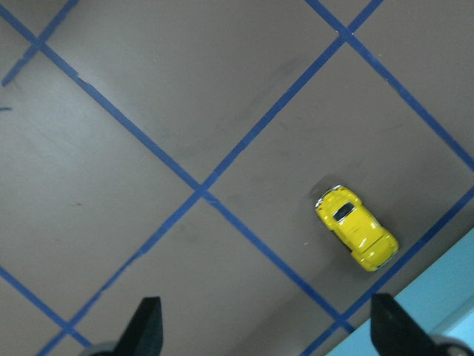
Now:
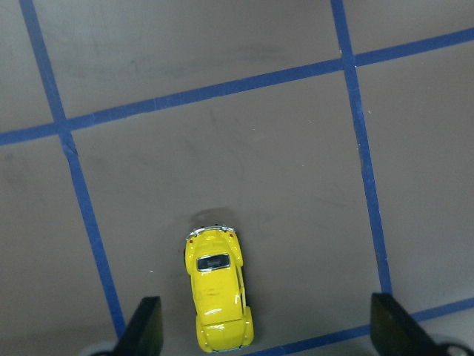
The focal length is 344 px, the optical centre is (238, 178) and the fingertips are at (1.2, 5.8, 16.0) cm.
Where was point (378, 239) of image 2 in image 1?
[439, 130]
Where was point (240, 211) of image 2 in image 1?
[337, 170]
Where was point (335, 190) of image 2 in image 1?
[389, 118]
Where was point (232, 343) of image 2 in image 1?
[386, 254]
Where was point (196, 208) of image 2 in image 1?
[309, 187]
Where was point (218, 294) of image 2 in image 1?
[360, 228]
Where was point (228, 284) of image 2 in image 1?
[362, 218]
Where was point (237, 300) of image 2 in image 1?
[373, 225]
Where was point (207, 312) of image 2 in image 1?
[360, 244]
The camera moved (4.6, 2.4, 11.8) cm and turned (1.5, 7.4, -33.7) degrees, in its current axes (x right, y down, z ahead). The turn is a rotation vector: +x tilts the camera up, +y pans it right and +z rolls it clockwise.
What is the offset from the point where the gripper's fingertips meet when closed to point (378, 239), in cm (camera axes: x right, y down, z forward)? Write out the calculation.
Match in image 1: (439, 130)
Lens distortion: small
Without the rotation = (439, 130) rotated by (-1.5, -7.4, 33.7) degrees = (377, 241)
Disparity in y = 241 - 239 = 2 px, too small to triangulate
Depth ~ 30.6 cm
Right of the camera = (x - centre x) * depth / focal length = (378 - 238) * 30.6 / 344 = 12.5 cm
Down from the camera = (y - centre y) * depth / focal length = (239 - 178) * 30.6 / 344 = 5.4 cm
Offset = (right, down, depth) - fingertips = (12.5, 5.4, 30.6) - (1.2, 5.8, 16.0) = (11.3, -0.4, 14.6) cm
Between the fingers? no
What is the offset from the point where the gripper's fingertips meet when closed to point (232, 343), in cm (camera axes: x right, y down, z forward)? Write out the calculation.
Match in image 1: (386, 254)
Lens distortion: small
Without the rotation = (386, 254) rotated by (-1.5, -7.4, 33.7) degrees = (273, 315)
Disparity in x = 273 - 232 = 41 px
Pixels from centre = 273 - 238 = 35 px
Depth = (focal length * move right - pixels from centre * move ahead) / disparity = (344 * 4.6 - 35 * 11.8) / 41 = (1582.4 - 413) / 41 = 1169.4 / 41 = 28.5 cm
Right of the camera = (x - centre x) * depth / focal length = (232 - 238) * 28.5 / 344 = -0.5 cm
Down from the camera = (y - centre y) * depth / focal length = (343 - 178) * 28.5 / 344 = 13.7 cm
Offset = (right, down, depth) - fingertips = (-0.5, 13.7, 28.5) - (1.2, 5.8, 16.0) = (-1.7, 7.9, 12.5) cm
Between the fingers? no
